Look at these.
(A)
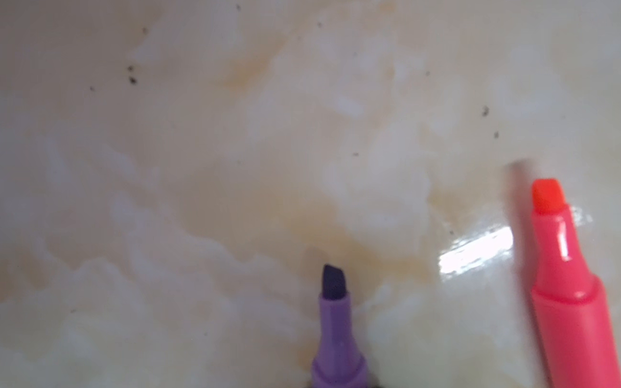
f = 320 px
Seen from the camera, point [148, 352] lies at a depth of 8.9 centimetres.
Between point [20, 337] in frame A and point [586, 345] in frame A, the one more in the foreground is point [586, 345] in frame A.
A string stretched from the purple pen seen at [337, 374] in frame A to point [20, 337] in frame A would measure 8.7 centimetres.
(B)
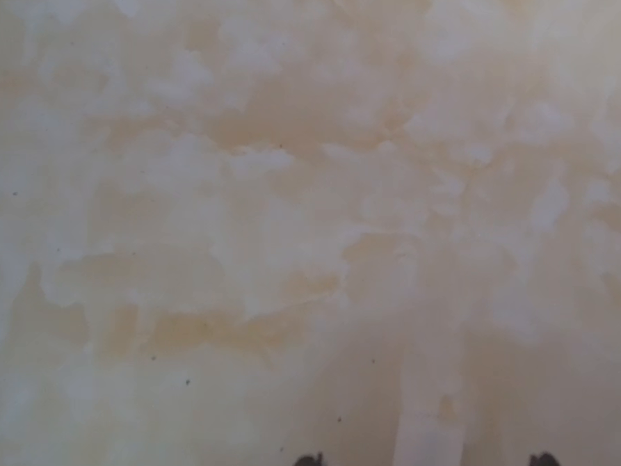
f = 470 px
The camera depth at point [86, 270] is 14.0 centimetres.
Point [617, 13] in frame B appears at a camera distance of 11.7 centimetres.
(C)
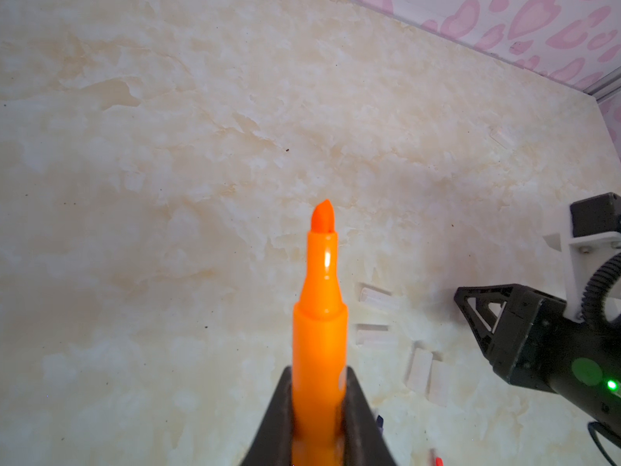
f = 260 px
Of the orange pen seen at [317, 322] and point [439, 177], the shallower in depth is the orange pen seen at [317, 322].
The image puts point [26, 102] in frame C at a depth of 21.1 centimetres.
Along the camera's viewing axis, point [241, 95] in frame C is 27.3 centimetres out.
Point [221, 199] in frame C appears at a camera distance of 23.7 centimetres.
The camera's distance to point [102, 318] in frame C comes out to 18.8 centimetres.
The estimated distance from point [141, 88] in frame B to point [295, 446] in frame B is 10.1 centimetres.
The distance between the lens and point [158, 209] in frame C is 21.9 centimetres.
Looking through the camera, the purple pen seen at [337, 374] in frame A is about 7.5 centimetres away.
